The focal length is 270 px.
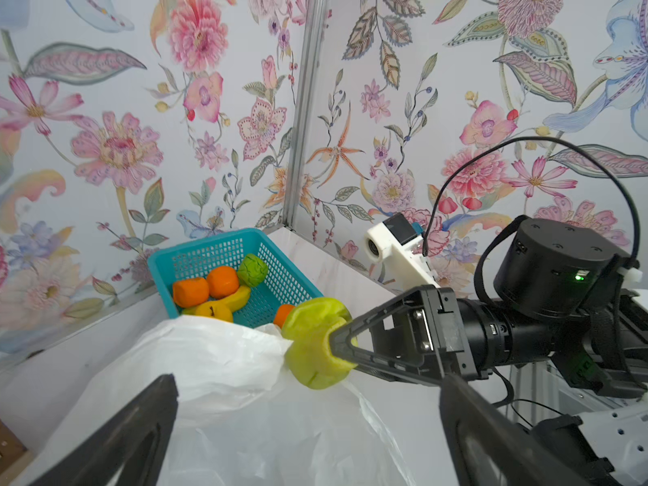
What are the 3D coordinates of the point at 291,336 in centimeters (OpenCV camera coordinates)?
(-2.9, 7.6, 23.8)

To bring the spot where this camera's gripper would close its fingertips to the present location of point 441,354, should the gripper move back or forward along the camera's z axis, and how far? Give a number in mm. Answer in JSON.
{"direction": "forward", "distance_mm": 116}

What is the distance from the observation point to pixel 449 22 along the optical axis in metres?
0.56

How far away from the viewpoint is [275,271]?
63.9 centimetres

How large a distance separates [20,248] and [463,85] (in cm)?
86.6

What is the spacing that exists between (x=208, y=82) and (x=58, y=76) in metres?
0.25

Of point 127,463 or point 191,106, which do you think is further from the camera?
point 191,106

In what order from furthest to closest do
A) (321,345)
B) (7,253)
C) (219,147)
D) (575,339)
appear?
(219,147)
(7,253)
(575,339)
(321,345)

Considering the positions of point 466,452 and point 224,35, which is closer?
point 466,452

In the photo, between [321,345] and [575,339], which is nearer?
[321,345]

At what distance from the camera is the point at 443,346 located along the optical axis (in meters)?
0.20

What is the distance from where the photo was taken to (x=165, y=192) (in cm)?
58.7

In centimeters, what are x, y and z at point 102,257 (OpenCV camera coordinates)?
(-45.4, 2.7, 53.0)

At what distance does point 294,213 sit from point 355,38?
1.698 ft

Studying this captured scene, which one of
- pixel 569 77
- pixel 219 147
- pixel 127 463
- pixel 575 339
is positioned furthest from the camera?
pixel 219 147

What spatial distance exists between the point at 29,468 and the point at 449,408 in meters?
0.54

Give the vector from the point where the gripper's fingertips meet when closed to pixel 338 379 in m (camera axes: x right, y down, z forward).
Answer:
(0.018, 0.056, 0.132)

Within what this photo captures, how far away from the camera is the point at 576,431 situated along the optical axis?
388 millimetres

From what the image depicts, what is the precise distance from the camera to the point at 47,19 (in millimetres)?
341

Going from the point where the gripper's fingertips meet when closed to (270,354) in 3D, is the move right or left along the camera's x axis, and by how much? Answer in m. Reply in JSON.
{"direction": "left", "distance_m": 0.038}

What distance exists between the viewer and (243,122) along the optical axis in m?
0.67

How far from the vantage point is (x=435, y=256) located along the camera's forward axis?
2.445ft

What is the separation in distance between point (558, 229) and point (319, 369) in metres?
0.22

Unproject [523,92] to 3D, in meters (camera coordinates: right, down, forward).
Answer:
(0.378, -0.270, 0.536)

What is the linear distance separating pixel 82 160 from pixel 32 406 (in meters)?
0.37

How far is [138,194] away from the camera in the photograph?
540mm

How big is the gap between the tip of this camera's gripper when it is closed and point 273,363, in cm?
14.3
